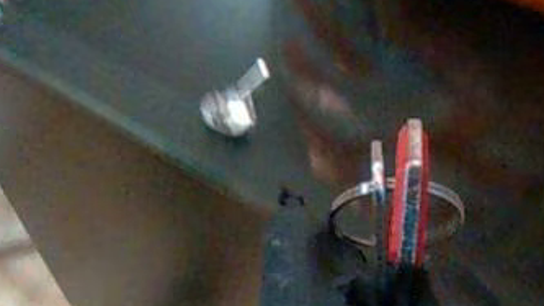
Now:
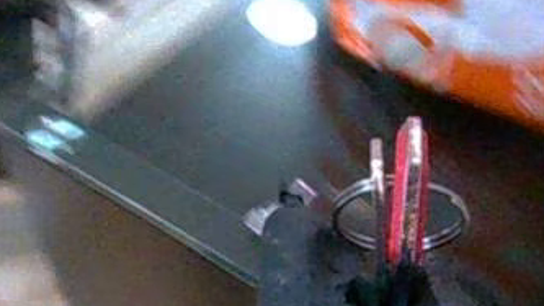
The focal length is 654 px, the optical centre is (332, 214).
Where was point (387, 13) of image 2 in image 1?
out of view
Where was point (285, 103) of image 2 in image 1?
out of view
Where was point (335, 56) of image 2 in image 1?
out of view
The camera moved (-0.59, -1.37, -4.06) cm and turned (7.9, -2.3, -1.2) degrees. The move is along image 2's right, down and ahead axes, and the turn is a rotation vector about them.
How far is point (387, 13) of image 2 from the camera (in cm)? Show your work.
Match in image 1: out of view, so can't triangulate
Depth ≈ 47.1 cm
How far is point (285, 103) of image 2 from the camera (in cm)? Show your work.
Match in image 1: out of view, so can't triangulate
Depth ≈ 49.0 cm
